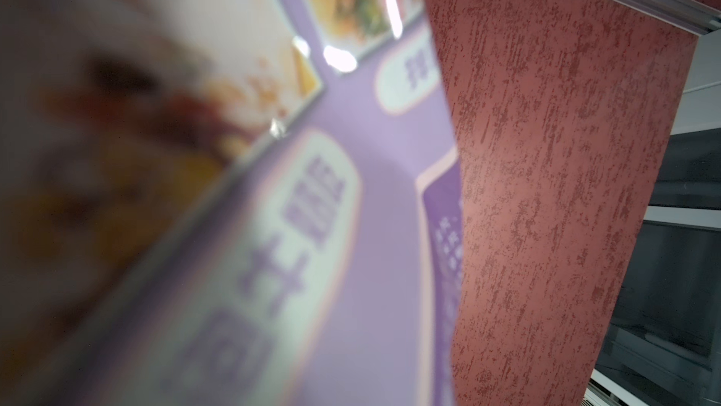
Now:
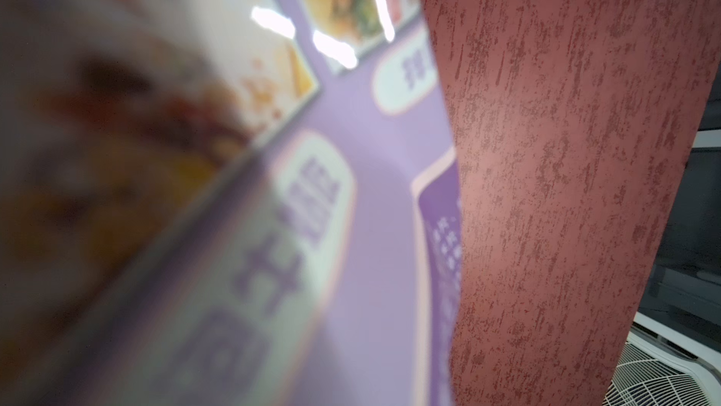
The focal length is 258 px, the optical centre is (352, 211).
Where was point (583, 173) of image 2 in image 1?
[552, 233]
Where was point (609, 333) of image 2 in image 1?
[568, 388]
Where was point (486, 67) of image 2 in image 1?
[473, 126]
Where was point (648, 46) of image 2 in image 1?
[609, 131]
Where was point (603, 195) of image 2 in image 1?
[568, 255]
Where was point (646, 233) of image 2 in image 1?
[603, 295]
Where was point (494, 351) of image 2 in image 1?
[461, 397]
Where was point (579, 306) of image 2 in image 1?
[542, 359]
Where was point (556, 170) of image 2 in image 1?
[528, 226]
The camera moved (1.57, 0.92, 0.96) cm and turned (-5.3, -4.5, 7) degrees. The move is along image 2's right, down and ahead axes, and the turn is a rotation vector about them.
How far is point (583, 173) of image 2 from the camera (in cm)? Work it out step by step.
In image 1: (552, 233)
Lens distortion: small
Corrected for the turn = (552, 233) rotated by (5.3, 4.5, -7) degrees = (587, 182)
Shift in y = 182 − 173 = 9 px, too small to triangulate
Depth by eye ≈ 57.9 cm
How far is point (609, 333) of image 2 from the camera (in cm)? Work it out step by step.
In image 1: (568, 388)
Lens distortion: small, but non-square pixels can throw off triangulation
Depth by eye ≈ 66.3 cm
